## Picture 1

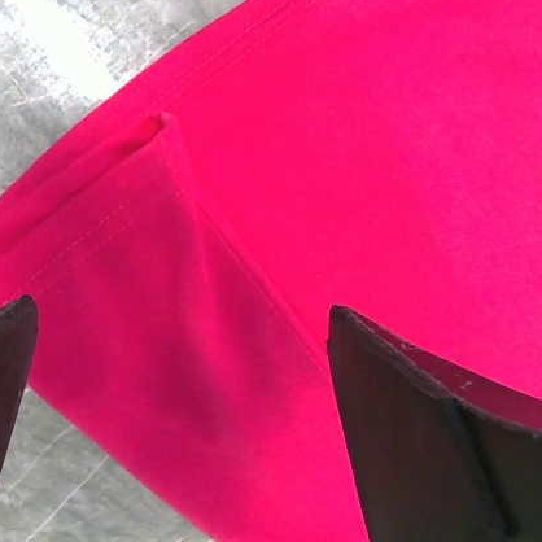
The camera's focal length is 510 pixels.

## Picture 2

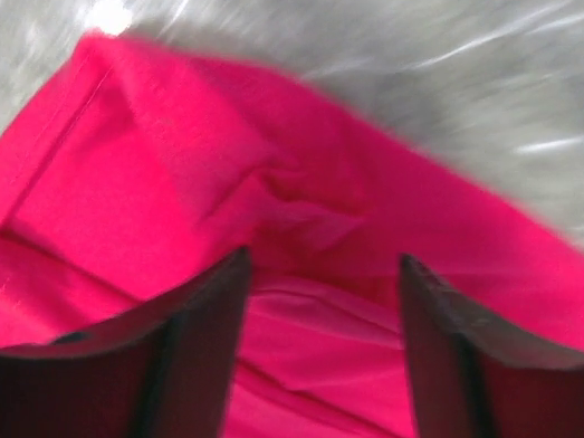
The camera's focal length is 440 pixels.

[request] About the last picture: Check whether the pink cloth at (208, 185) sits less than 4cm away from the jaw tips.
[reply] No
